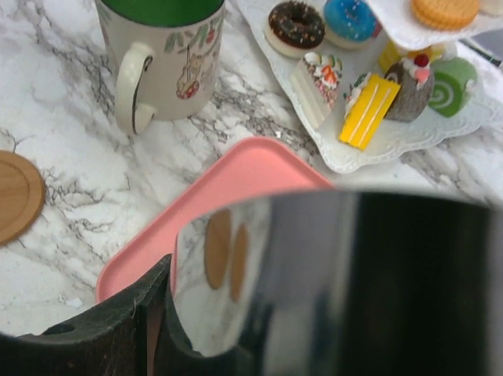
Question: If a crop box centered on the donut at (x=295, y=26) were slid until it was centered on the cookie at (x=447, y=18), would it slide left or right?
Answer: right

Question: Someone behind the camera is looking at the green-inside mug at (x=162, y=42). Which way should they turn their head to see the donut, left or right?
Answer: right

Question: If the camera faces along -z, as in OpenGL, which would have the smaller z coordinate, the donut or the green-inside mug?
Answer: the donut

Question: Of the two ends of the x-interval covering the cookie and the green-inside mug, which, left or right, is set by the green-inside mug?
Answer: left

